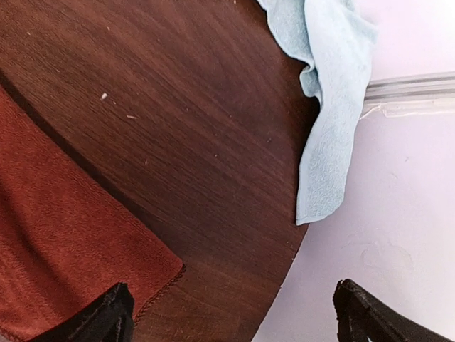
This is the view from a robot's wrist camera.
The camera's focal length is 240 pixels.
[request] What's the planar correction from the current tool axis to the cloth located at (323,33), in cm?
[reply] right: 10.7 centimeters, up: 13.7 centimeters
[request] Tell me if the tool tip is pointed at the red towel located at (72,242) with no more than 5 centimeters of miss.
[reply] nope
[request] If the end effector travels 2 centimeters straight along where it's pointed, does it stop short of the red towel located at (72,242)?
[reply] yep
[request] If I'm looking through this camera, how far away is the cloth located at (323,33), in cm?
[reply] 24.1 centimeters
